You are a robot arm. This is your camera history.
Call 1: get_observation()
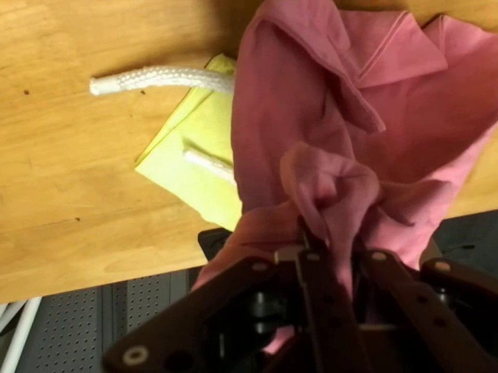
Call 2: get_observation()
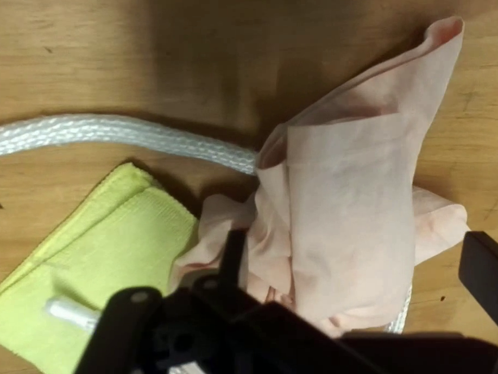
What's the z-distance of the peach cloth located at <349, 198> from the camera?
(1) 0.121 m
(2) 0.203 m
2

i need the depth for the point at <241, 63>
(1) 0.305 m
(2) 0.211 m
2

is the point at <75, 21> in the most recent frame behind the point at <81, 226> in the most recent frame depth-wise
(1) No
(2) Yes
1

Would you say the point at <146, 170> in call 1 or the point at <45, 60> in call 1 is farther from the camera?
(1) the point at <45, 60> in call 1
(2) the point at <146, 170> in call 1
2

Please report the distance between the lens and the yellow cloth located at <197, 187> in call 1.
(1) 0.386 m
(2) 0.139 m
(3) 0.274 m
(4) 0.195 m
1

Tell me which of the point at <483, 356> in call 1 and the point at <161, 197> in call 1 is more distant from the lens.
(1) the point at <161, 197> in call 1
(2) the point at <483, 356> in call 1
1

